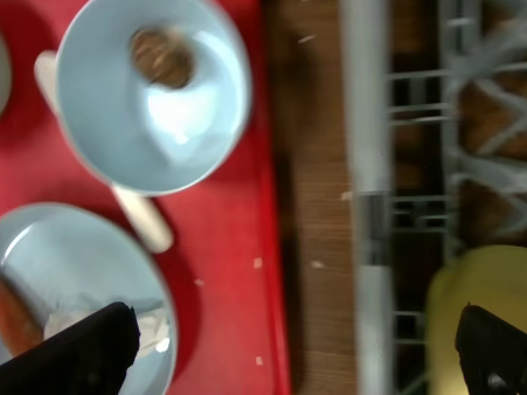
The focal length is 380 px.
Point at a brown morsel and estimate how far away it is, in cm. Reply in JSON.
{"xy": [160, 56], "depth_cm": 22.5}
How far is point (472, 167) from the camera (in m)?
0.215
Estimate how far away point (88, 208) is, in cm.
28.5
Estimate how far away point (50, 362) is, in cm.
6.4
